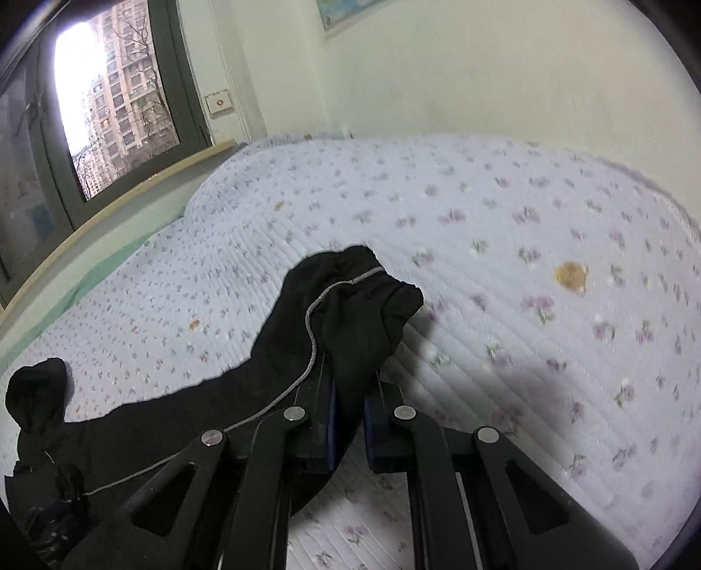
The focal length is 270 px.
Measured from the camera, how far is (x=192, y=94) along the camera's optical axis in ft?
2.052

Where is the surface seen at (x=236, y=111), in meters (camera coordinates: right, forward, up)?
(-0.359, 0.659, 0.578)

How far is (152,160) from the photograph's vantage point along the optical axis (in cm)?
67.8

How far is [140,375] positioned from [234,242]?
0.962ft

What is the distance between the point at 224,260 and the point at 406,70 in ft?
1.661

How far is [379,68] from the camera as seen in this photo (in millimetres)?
420

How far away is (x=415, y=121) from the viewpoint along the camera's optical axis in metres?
0.459

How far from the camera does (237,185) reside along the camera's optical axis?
542 mm

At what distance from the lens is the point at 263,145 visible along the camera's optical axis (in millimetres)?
645

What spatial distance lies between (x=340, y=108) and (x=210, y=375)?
0.672m

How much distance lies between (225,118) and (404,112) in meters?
0.576

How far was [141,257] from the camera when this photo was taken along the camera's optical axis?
593mm

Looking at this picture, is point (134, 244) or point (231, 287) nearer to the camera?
point (231, 287)

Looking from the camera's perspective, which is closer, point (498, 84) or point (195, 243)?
point (498, 84)

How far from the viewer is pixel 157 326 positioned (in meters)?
0.416

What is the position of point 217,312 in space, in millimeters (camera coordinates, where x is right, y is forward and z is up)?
(-208, 388, -29)

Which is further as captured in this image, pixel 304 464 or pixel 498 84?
pixel 498 84

